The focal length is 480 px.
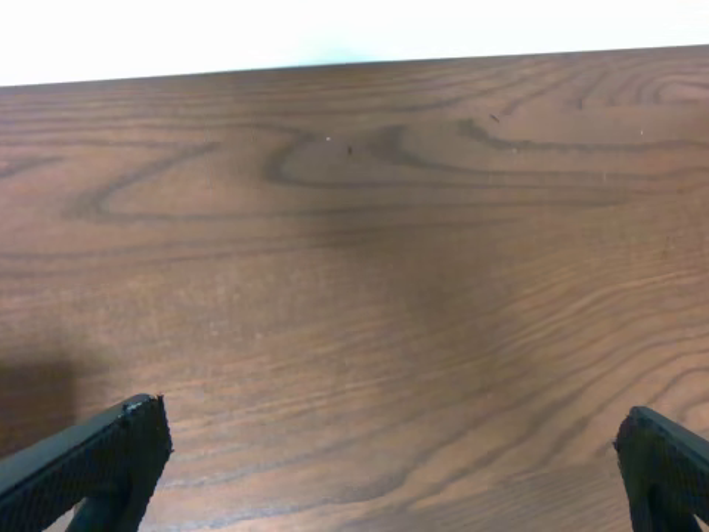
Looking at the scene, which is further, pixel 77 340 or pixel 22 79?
pixel 22 79

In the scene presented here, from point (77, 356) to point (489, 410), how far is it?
0.928 feet

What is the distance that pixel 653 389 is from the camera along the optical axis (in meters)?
0.359

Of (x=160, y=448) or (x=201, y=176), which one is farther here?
(x=201, y=176)

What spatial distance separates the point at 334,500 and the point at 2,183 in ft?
1.041

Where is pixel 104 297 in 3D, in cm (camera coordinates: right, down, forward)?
(-16.9, 2.2, 33.7)

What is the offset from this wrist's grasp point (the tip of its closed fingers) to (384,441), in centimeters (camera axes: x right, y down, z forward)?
(1.5, 8.6, 23.4)

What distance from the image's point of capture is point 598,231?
0.393 metres

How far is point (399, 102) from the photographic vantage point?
0.407 metres

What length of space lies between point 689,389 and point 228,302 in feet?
1.191

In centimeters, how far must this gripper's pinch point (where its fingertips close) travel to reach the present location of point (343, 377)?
24.8

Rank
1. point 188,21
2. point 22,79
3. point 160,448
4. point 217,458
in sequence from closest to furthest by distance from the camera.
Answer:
1. point 160,448
2. point 217,458
3. point 188,21
4. point 22,79

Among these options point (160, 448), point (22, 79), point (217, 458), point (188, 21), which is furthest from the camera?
point (22, 79)

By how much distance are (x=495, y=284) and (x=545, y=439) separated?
0.393 feet

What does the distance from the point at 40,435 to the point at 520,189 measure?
1.264ft

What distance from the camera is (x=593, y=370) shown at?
0.358 metres

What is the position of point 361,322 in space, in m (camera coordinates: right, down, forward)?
(0.006, 0.041, 0.350)

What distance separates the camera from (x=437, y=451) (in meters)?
0.330

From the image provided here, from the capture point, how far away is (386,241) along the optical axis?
370mm

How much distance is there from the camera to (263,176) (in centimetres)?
37.5

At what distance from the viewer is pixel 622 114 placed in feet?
1.414

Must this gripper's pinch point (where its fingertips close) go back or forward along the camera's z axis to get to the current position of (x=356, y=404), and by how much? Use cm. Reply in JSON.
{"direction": "forward", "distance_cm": 23.9}

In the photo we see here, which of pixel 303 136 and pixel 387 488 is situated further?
pixel 303 136

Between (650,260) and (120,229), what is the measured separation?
0.421 metres

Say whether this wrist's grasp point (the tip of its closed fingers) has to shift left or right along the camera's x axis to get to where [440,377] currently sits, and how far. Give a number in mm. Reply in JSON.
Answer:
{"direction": "right", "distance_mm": 57}

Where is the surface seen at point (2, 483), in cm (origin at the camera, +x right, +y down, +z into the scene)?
(-4.7, 2.9, 6.7)

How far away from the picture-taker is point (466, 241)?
0.378 m
